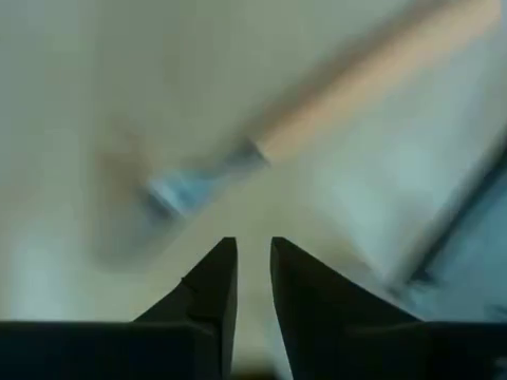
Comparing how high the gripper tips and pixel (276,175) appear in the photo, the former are lower.
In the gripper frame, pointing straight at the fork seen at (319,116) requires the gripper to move up.
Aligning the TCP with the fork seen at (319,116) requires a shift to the right.
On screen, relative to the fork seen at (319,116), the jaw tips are lower.
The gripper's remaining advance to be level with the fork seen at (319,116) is 7 centimetres.
